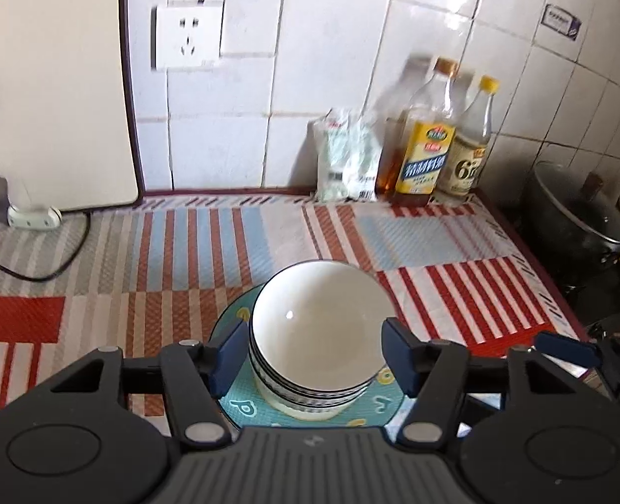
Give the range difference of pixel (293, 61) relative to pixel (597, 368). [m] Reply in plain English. Pixel (293, 61) sits 0.280m further back.
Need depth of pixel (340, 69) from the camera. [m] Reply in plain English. Roughly 0.496m from the viewpoint.
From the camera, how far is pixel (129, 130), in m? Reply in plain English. The camera is 0.446m from pixel (129, 130).
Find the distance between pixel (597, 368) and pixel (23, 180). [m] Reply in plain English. ~0.705m
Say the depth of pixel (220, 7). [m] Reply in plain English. That's 0.390m.
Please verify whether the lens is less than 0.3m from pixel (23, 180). No.
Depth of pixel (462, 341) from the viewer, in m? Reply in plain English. Around 0.442m.
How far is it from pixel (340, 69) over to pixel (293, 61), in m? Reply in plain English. That's roughly 0.072m.
